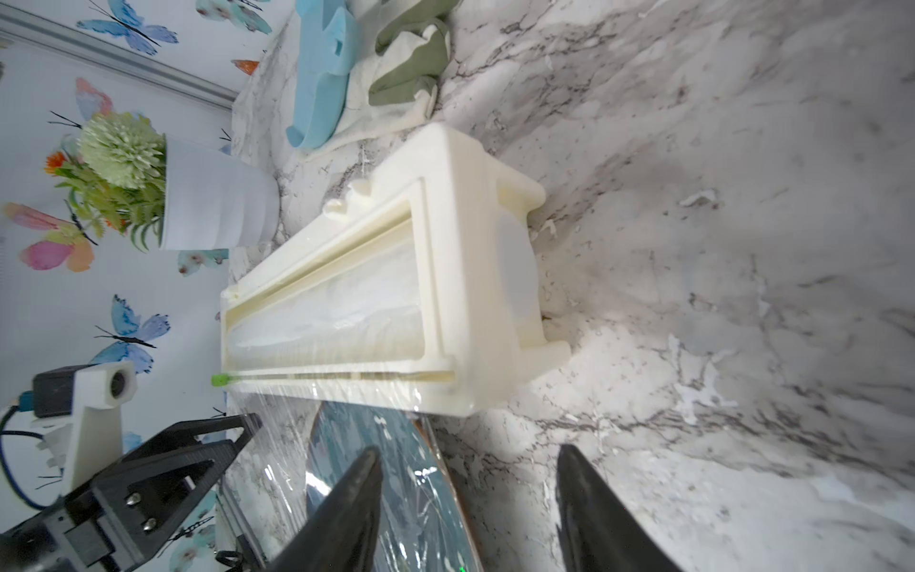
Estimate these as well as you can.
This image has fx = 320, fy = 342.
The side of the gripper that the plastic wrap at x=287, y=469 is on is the left.
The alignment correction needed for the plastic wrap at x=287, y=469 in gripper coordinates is 0.220 m left and 0.290 m down.
